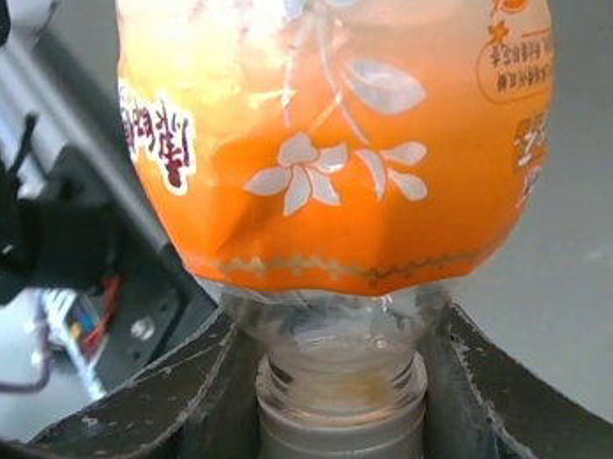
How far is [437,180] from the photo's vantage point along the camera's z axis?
0.081m

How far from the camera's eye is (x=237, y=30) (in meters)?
0.076

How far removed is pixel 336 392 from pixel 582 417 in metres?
0.037

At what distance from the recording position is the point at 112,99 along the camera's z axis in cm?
55.1

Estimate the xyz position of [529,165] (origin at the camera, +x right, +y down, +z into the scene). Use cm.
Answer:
(2.9, -0.9, 8.9)

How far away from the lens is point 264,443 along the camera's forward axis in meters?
0.107

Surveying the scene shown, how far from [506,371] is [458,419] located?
0.014 meters

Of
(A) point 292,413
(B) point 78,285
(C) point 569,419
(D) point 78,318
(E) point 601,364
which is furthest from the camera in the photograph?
(D) point 78,318

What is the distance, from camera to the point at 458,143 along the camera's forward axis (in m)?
0.079

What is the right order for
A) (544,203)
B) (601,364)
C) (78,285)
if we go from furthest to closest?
(78,285), (544,203), (601,364)

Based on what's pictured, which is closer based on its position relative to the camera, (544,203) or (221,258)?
(221,258)

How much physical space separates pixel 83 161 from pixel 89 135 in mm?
25

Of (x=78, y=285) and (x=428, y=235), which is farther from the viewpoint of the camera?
(x=78, y=285)

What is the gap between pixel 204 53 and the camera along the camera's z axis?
79 mm

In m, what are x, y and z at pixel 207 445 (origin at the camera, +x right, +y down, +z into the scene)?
(-0.010, 0.021, 0.070)

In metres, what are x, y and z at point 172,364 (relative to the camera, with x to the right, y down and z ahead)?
(-0.019, 0.019, 0.100)

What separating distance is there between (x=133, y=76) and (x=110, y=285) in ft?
1.414

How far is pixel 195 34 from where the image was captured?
0.079 meters

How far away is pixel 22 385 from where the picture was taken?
554 mm

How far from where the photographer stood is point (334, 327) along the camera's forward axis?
9.5 centimetres

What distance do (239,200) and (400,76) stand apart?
0.077 ft

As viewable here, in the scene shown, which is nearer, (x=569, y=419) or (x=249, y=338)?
(x=569, y=419)
